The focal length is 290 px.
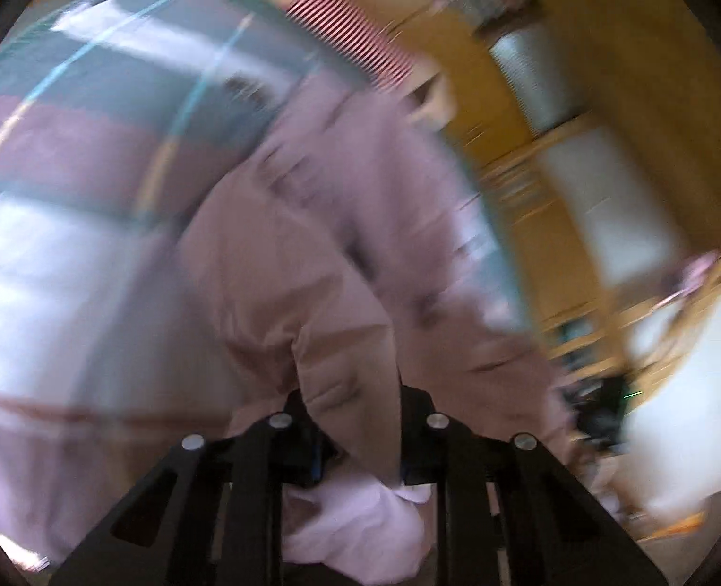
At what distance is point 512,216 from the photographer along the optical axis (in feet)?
4.70

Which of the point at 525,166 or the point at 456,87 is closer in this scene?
the point at 456,87

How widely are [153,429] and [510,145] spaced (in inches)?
75.63

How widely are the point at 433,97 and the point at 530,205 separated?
2.839 ft

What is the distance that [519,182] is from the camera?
144.0 centimetres

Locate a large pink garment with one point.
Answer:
(310, 255)

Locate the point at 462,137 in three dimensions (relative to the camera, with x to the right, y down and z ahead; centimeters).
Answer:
(57.0, -86.6, 138.3)

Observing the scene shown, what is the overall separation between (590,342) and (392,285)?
52.11 inches

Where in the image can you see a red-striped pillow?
[348, 34]

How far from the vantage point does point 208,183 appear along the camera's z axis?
0.767ft

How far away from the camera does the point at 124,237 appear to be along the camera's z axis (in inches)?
6.32

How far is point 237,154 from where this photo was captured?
0.27 m

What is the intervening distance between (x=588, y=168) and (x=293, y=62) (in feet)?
5.47

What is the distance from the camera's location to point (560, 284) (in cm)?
122.0

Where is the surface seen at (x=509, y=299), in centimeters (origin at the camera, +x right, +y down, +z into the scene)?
(58.7, 2.6, 103.9)

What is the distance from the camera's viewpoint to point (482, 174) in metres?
1.61

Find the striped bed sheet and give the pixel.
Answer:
[74, 255]

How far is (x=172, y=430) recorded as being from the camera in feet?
0.46

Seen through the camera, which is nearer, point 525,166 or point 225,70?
point 225,70
